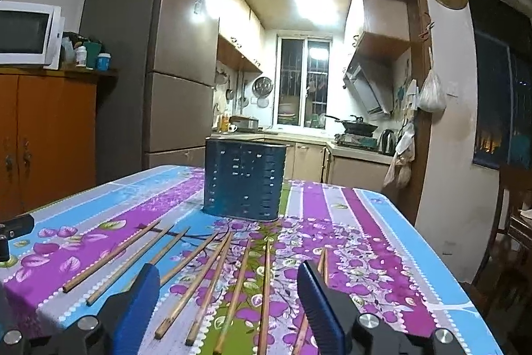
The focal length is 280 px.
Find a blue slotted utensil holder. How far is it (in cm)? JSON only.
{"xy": [243, 171], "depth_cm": 48.0}
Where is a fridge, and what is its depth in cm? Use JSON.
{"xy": [154, 24], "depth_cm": 96.0}
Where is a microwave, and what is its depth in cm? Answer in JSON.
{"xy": [35, 26], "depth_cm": 62.6}
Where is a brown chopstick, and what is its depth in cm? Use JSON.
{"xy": [131, 240], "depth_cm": 38.0}
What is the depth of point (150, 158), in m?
1.119
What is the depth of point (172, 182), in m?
0.751
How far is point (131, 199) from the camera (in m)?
0.579
